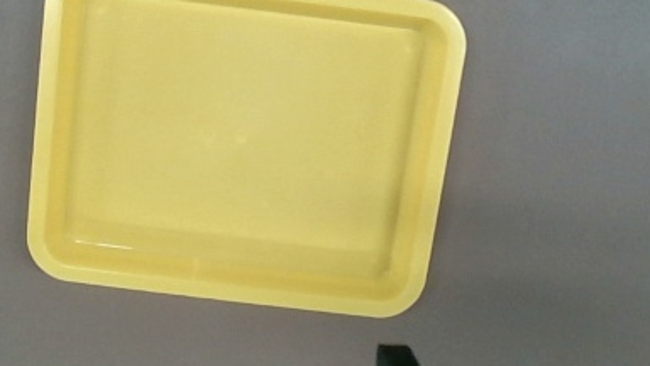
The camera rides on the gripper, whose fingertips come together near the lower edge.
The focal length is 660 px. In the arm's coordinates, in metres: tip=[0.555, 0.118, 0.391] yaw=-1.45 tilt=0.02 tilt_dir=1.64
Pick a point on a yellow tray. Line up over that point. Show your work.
Yellow tray: pixel (242, 134)
Where the gripper would land: (226, 138)
Gap right in the image ≈ 0.015 m
Gap up in the image ≈ 0.003 m
Image right, in the arm's axes = (cos(yaw), sin(yaw)) = (cos(-1.45), sin(-1.45)) = (0.121, -0.993)
Image up, in the arm's axes = (-sin(yaw), cos(yaw)) = (0.993, 0.121)
Move = gap right × image right + gap up × image up = 0.015 × (0.121, -0.993) + 0.003 × (0.993, 0.121) = (0.005, -0.015) m
Target = tip + move = (0.555, 0.118) + (0.005, -0.015) = (0.560, 0.103) m
Length of the move = √(0.005² + (-0.015)²) = 0.016 m
Lined up to begin with (within 0.02 m)? 0.016 < 0.02, so yes
